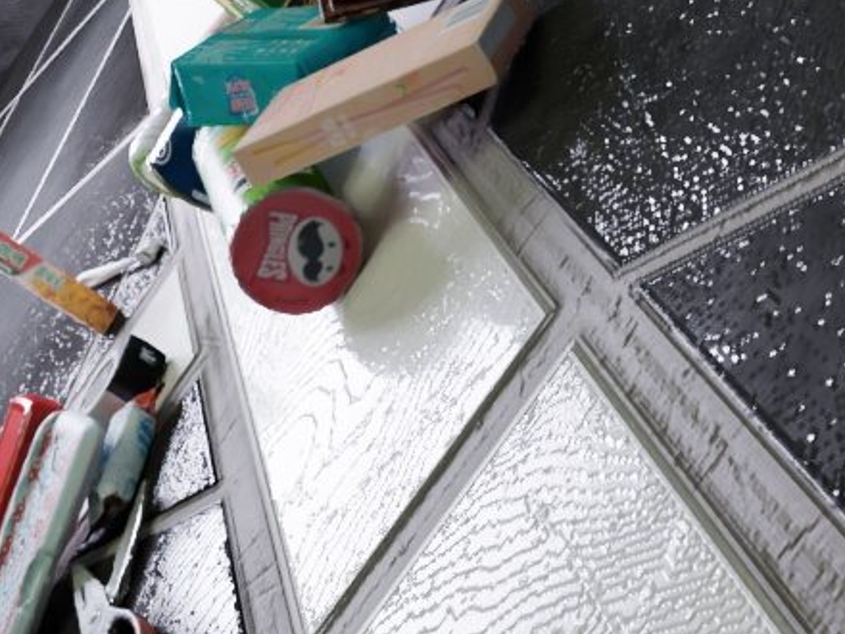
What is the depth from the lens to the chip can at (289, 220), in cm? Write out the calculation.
Edges: (239, 126), (305, 314)
Actual span parallel to the image plane ≈ 11.8 cm
Span in pixels = √((305 - 239)² + (314 - 126)²) = 199 px
Focal length ≈ 1760 px
Distance = focal length · actual span / span in pixels = 1760 · 11.8 / 199 = 104.4 cm
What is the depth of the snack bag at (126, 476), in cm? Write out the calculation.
Edges: (139, 393), (102, 541)
Actual span parallel to the image plane ≈ 9.4 cm
Span in pixels = √((139 - 102)² + (541 - 393)²) = 153 px
Distance = focal length · actual span / span in pixels = 1760 · 9.4 / 153 = 108.1 cm
